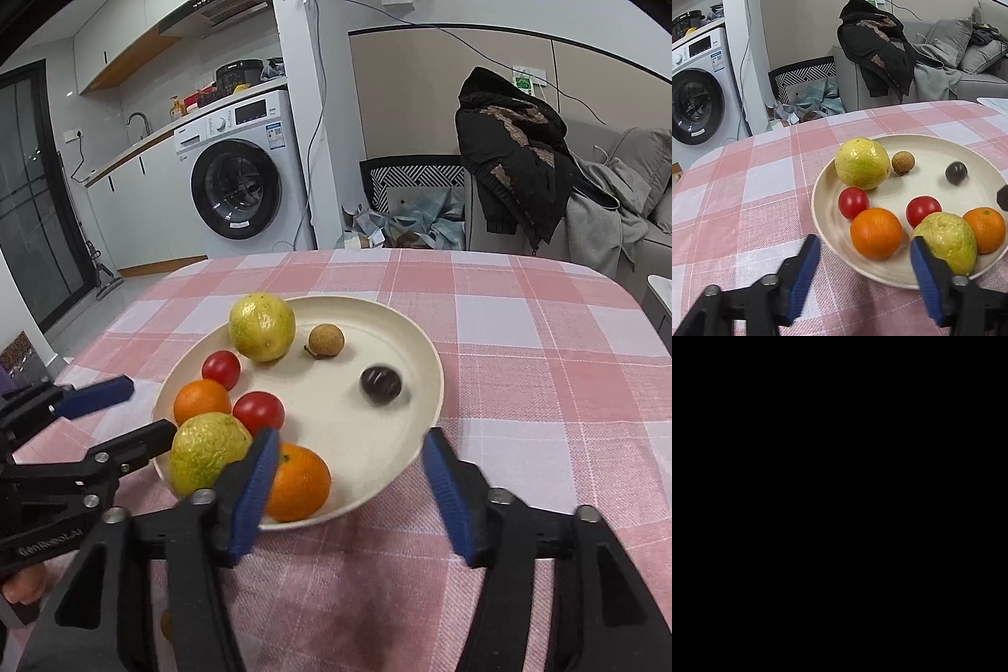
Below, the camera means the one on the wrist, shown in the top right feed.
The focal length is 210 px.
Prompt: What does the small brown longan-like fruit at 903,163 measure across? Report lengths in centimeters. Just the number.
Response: 2.8

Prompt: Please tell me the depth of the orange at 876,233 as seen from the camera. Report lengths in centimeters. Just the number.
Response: 14.3

